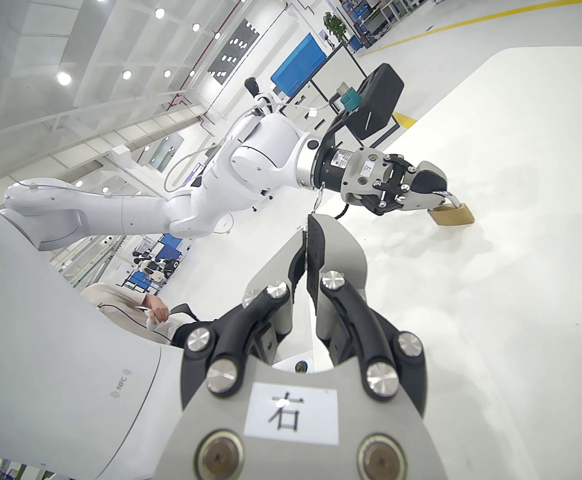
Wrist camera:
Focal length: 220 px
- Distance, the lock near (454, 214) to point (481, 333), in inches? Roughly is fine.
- ~5 in
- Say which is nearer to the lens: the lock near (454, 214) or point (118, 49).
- the lock near (454, 214)
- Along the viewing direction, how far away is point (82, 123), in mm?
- ~3431 mm
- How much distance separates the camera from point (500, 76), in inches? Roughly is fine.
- ~14 in
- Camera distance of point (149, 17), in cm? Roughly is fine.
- ~314 cm
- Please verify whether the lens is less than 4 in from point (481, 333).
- no
